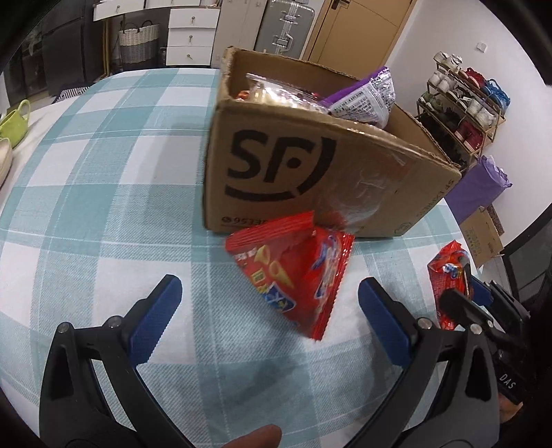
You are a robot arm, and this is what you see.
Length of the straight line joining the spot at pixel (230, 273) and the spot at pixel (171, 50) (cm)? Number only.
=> 197
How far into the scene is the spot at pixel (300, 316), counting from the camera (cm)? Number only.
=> 13
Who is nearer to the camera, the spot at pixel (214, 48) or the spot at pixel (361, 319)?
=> spot at pixel (361, 319)
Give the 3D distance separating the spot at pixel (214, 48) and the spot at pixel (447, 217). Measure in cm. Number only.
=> 192
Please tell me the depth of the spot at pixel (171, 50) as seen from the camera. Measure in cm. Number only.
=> 123
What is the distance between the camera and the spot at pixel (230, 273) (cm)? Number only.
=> 16
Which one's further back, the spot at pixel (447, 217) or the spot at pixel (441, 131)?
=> spot at pixel (441, 131)
